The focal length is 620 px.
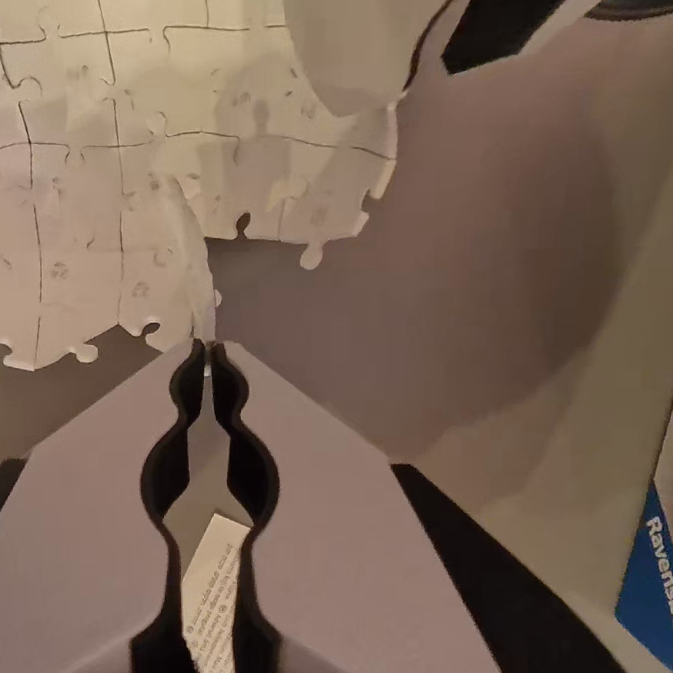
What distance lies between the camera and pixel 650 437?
0.679ft

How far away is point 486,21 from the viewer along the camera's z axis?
0.426ft

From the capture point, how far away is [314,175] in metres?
0.148

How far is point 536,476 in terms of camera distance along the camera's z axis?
0.667 ft
